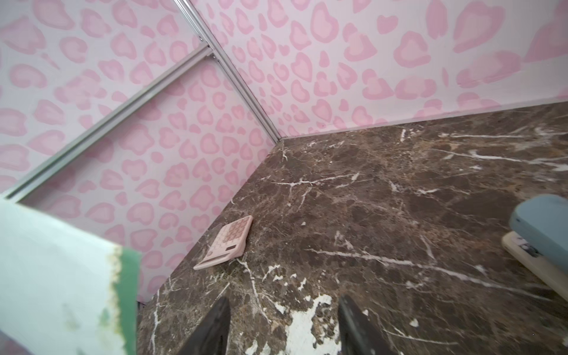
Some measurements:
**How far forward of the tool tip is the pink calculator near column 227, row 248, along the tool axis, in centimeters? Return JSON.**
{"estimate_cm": 29.0}

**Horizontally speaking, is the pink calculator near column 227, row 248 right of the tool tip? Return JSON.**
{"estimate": false}

